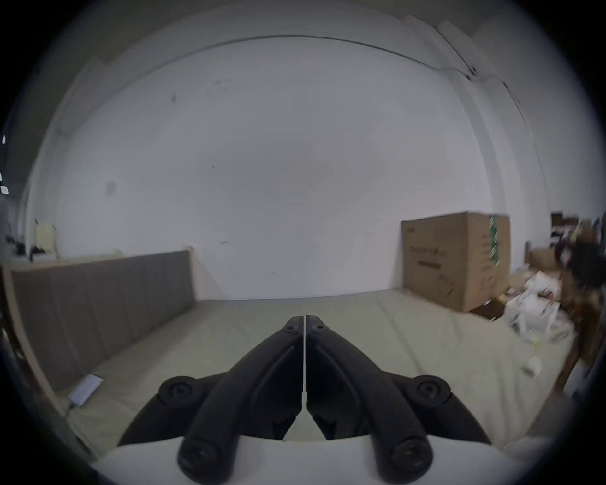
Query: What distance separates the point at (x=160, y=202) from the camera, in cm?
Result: 110.1 cm
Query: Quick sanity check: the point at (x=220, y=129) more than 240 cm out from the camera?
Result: no
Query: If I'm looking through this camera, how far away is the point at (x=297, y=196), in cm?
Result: 114.9 cm
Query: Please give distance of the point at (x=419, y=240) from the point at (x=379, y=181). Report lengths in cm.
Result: 50.1 cm
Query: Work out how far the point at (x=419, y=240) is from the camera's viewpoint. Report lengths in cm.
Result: 98.5 cm
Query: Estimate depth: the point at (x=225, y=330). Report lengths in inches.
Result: 28.2 in
